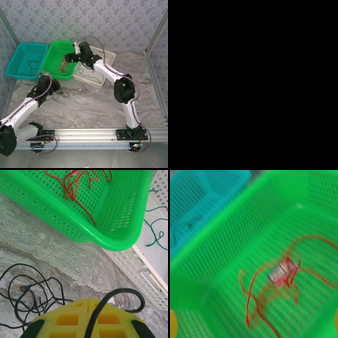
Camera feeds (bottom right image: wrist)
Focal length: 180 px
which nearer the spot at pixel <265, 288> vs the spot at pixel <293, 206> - The spot at pixel <265, 288>.
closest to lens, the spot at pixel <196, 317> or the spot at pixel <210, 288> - The spot at pixel <196, 317>.
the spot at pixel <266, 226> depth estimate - 37.5 cm.
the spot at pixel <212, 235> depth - 31.7 cm.
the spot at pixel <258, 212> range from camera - 35.1 cm.
